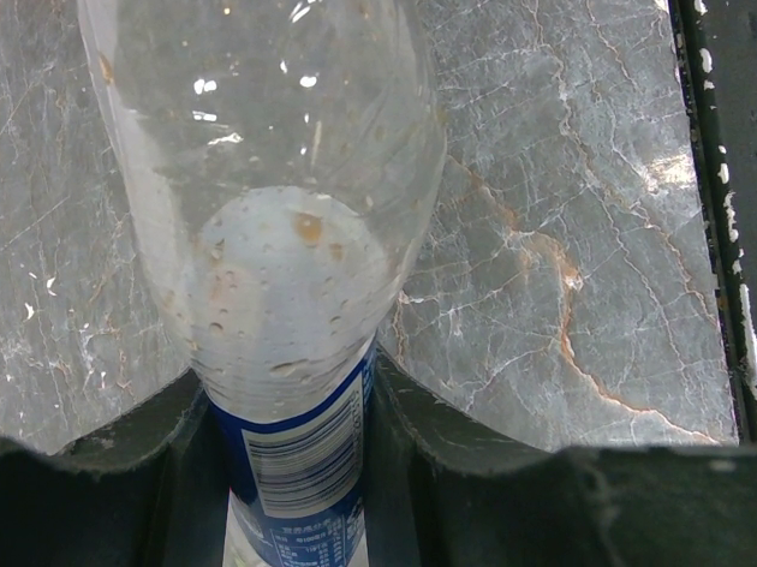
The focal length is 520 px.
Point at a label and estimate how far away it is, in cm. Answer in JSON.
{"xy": [294, 455], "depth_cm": 9.6}
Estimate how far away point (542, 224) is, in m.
0.201
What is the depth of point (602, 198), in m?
0.192
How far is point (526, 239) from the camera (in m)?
0.203
